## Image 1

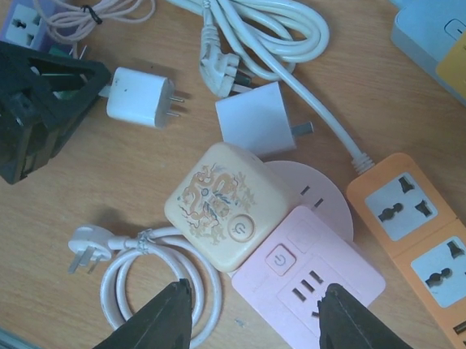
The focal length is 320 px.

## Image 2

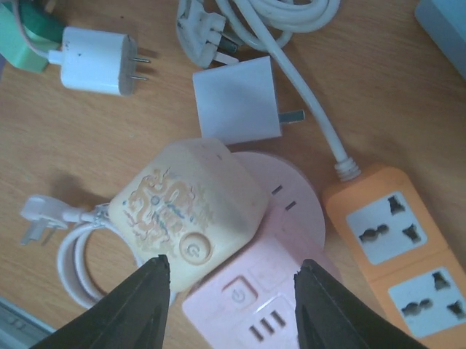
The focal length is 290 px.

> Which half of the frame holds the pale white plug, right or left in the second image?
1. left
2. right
1.
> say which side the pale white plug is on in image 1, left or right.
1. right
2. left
2.
